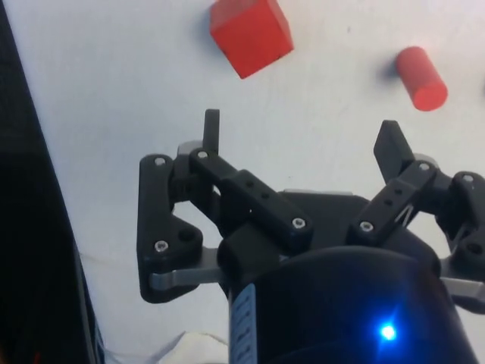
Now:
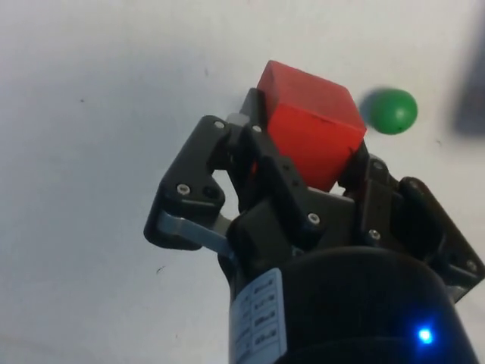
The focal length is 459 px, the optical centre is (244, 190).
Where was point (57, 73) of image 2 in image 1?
[205, 17]
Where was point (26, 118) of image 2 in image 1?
[166, 60]
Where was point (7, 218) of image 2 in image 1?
[126, 153]
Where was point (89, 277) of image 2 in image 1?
[188, 216]
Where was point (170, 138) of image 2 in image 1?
[298, 93]
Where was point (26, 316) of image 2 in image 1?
[124, 244]
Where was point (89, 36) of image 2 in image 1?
out of view
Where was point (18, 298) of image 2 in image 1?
[120, 227]
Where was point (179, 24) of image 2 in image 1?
out of view
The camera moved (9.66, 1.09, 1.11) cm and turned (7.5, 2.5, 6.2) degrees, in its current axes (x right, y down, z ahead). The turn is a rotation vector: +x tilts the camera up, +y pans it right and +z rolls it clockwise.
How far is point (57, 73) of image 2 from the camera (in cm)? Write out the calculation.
In image 1: (205, 17)
Lens distortion: small
With the camera's turn undone = (205, 17) rotated by (-7.5, -2.5, -6.2) degrees = (172, 88)
Shift in x = 172 - 57 = 115 px
Pixels from centre = 172 - 244 = -72 px
Depth = (focal length * move right - pixels from centre * move ahead) / shift = (459 * 9.66 - (-72) * 1.11) / 115 = (4433.94 - (-79.92)) / 115 = 4513.86 / 115 = 39.3 cm
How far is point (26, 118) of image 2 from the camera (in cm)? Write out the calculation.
In image 1: (166, 60)
Lens distortion: small
With the camera's turn undone = (166, 60) rotated by (-7.5, -2.5, -6.2) degrees = (137, 132)
Shift in x = 137 - 26 = 111 px
Pixels from centre = 137 - 244 = -107 px
Depth = (focal length * move right - pixels from centre * move ahead) / shift = (459 * 9.66 - (-107) * 1.11) / 111 = (4433.94 - (-118.77)) / 111 = 4552.71 / 111 = 41.0 cm
